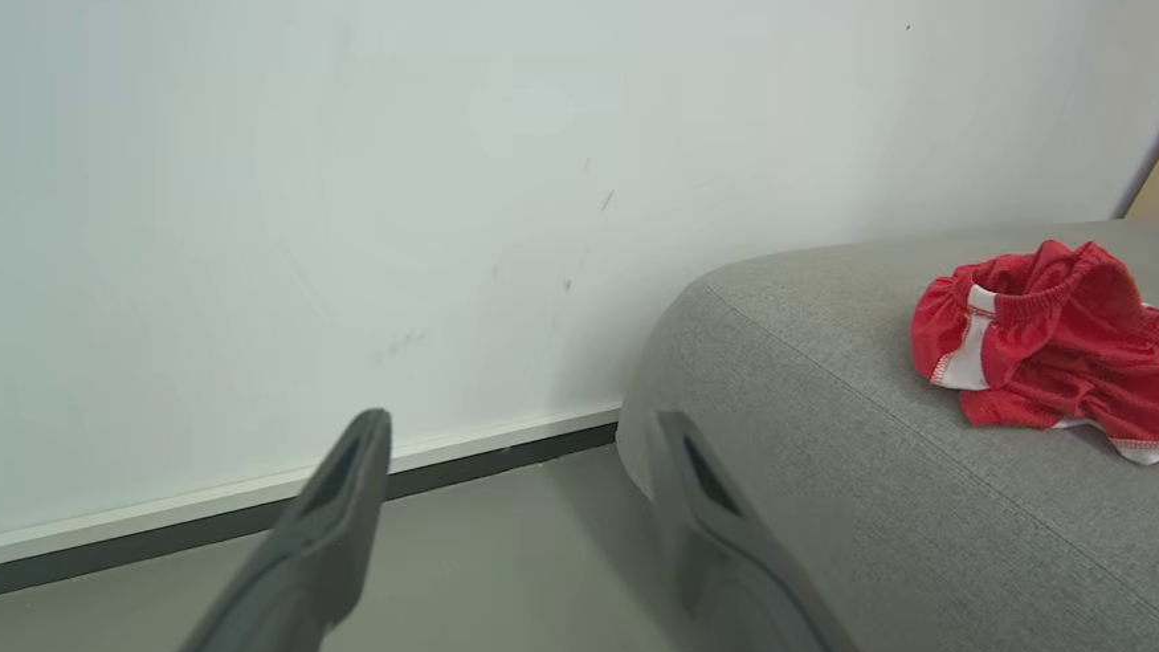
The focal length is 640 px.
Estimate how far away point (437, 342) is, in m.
0.646
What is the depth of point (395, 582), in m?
0.648
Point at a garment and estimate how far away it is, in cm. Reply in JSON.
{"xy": [1039, 335], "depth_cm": 39.1}
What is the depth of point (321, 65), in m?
0.463
